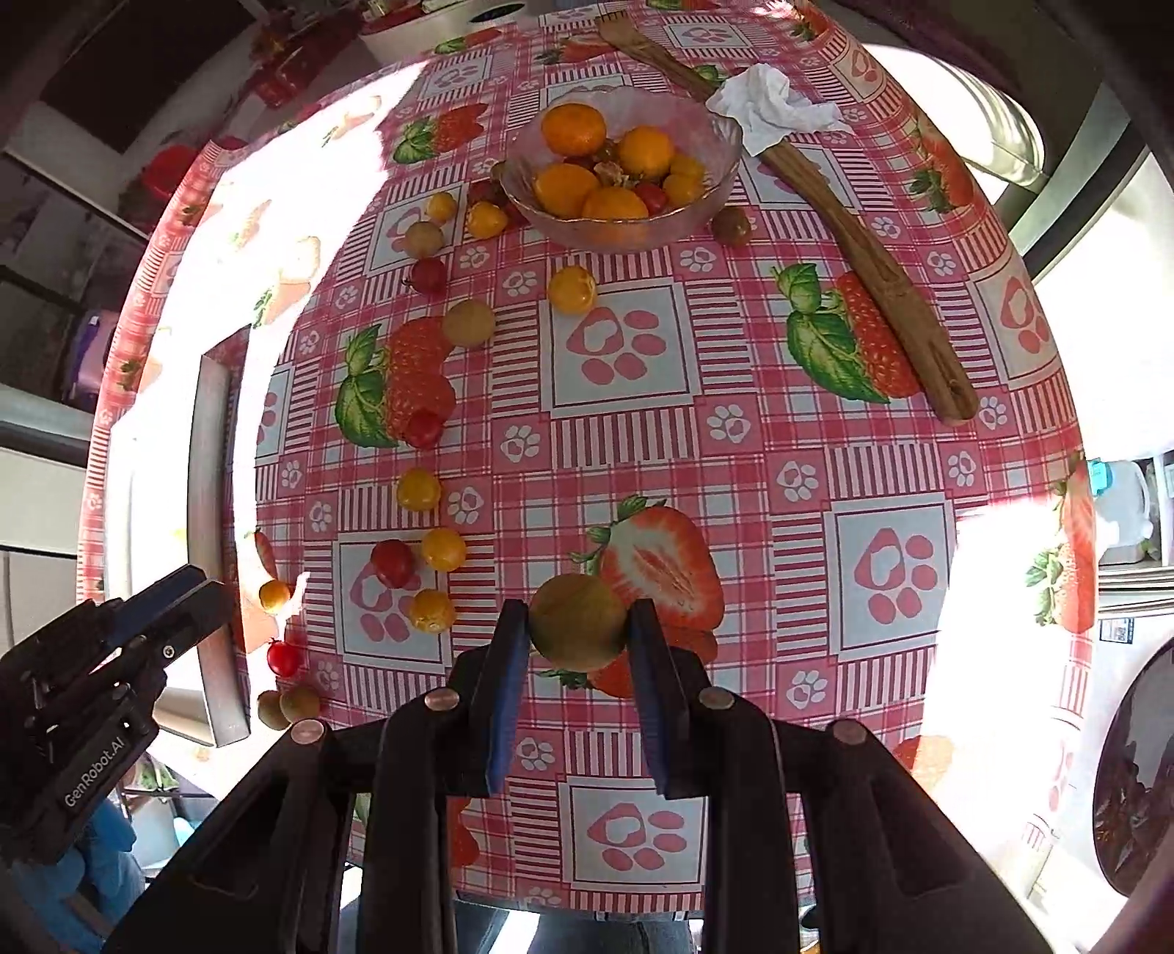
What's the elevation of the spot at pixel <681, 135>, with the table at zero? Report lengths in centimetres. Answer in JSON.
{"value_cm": 2.8}
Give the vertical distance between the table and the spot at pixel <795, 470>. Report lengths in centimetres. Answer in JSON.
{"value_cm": 0.0}
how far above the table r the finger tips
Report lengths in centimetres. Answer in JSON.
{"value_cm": 6.9}
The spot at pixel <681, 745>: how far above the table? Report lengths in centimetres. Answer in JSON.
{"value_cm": 12.5}
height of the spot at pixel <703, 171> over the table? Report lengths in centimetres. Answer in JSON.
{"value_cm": 2.0}
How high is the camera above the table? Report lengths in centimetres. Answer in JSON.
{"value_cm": 19.9}
